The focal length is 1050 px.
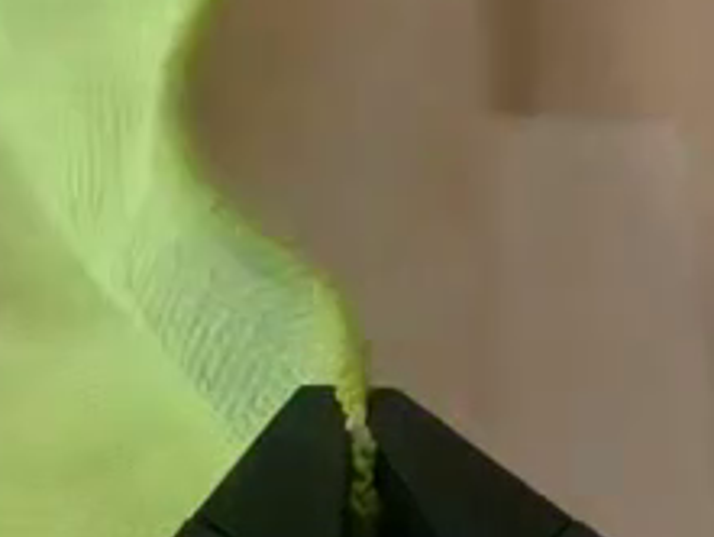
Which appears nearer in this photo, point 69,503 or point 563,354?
point 69,503

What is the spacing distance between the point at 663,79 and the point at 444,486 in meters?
0.171

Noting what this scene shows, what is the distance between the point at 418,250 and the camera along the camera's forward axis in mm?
213

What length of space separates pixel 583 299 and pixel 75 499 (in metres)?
0.107

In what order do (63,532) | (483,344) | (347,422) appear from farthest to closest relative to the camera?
(483,344)
(63,532)
(347,422)

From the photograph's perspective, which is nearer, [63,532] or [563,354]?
[63,532]

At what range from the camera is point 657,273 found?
22.0cm

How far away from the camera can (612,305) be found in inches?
8.54

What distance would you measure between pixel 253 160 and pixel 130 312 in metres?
0.041

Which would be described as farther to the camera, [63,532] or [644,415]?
[644,415]

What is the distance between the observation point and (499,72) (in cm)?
22.5

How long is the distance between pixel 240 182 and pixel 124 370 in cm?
4.5

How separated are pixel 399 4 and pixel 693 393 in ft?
0.329

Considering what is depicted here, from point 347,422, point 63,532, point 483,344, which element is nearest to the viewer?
point 347,422

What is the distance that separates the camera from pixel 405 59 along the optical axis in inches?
8.76

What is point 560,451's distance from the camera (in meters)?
0.208

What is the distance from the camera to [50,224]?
0.647 feet

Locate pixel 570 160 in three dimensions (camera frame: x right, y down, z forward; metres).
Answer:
(0.044, -0.023, 0.223)

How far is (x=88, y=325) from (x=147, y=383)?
0.016 metres

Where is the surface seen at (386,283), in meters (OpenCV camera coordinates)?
(0.005, 0.003, 0.210)

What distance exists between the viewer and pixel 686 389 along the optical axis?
215 millimetres

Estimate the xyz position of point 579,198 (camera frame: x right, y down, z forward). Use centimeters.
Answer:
(4.6, -1.5, 22.1)

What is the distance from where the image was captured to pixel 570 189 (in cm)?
22.2
